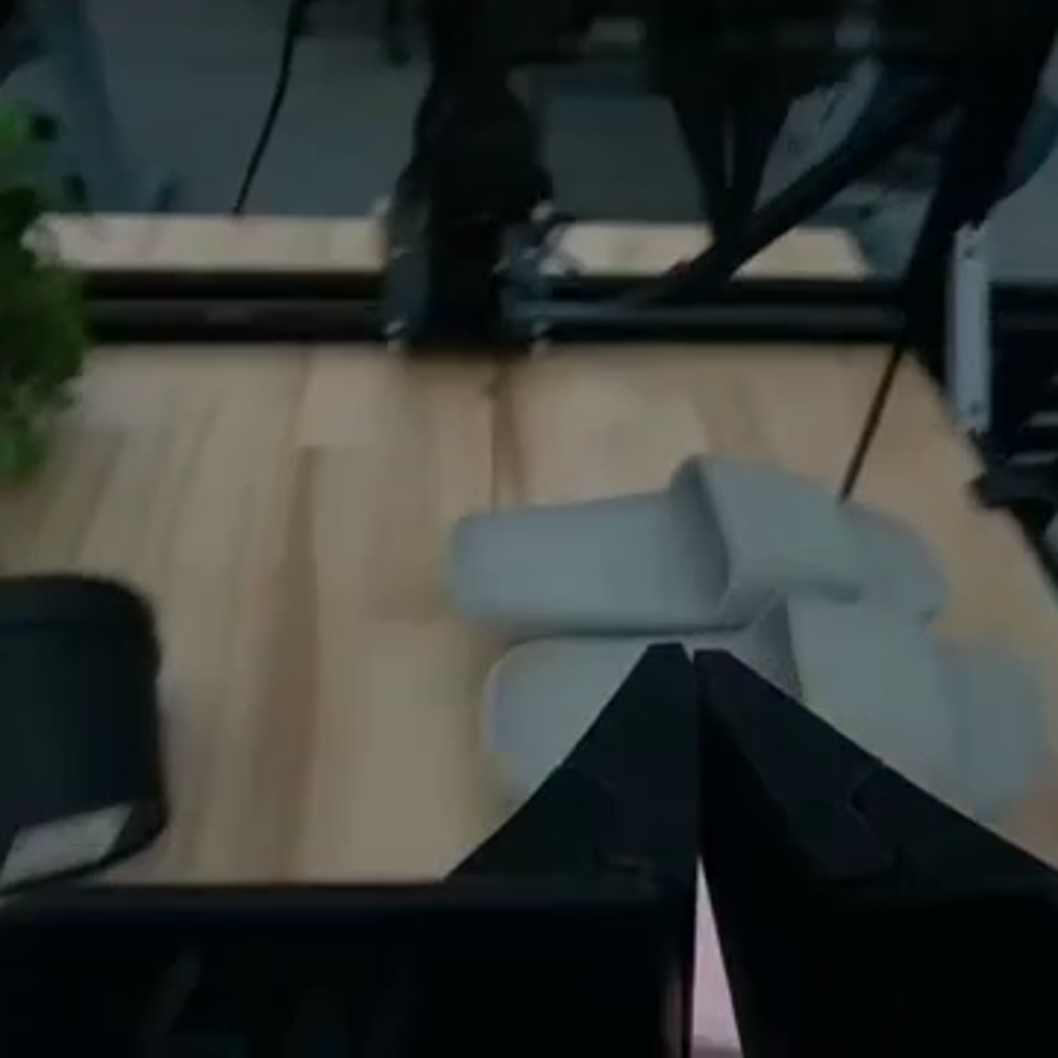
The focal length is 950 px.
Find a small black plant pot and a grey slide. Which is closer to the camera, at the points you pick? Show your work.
Small black plant pot: at (7, 674), depth ≈ 37.4 cm
Grey slide: at (674, 559), depth ≈ 48.4 cm
Compare the depths: 37.4 < 48.4
Answer: small black plant pot
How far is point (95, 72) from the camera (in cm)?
203.5
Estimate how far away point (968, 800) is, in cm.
40.8
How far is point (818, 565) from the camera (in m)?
0.454
